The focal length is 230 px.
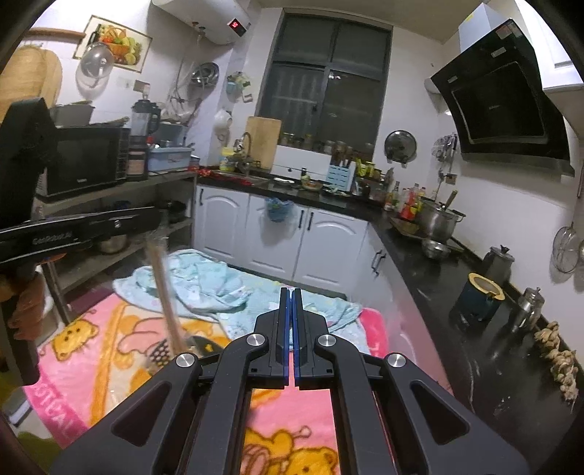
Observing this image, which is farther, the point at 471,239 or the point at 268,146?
the point at 268,146

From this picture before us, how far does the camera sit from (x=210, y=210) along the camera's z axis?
1.576 metres

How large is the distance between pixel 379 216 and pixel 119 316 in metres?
1.453

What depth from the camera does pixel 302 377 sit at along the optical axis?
0.066 metres

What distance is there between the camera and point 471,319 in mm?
419

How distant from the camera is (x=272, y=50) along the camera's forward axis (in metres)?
1.606

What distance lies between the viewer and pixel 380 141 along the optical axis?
1706 millimetres

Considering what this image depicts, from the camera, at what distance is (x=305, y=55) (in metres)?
1.657

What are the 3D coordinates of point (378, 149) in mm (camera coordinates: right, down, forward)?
(770, -779, 1732)

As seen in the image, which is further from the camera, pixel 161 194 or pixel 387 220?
pixel 161 194

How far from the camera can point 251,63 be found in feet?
5.366

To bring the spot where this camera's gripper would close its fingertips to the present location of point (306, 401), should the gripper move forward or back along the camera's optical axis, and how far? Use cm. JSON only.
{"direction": "forward", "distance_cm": 24.4}

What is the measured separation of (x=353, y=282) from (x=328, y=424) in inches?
47.50

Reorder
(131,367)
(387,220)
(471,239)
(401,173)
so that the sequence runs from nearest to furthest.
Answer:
1. (131,367)
2. (471,239)
3. (387,220)
4. (401,173)

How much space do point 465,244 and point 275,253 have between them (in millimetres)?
1279

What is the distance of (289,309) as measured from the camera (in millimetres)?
105

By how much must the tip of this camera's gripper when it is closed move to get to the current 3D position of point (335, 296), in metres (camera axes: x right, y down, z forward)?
(0.341, 0.391, 1.495)

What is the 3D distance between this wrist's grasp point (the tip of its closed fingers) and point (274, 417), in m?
0.360

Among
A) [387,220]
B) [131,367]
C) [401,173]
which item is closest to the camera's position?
[131,367]

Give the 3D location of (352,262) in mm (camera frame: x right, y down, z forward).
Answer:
(434, 155, 1516)

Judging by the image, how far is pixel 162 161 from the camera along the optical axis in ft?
3.776

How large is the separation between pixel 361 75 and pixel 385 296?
1957 mm

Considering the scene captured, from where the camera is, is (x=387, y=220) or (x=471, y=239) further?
(x=387, y=220)

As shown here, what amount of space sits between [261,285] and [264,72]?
1966mm

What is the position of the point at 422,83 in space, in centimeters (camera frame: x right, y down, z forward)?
(123.0, -144.2, 142.2)

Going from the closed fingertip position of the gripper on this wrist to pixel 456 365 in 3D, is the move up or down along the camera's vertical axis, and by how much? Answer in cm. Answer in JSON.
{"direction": "down", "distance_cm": 20.3}

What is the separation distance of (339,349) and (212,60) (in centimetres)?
218.4
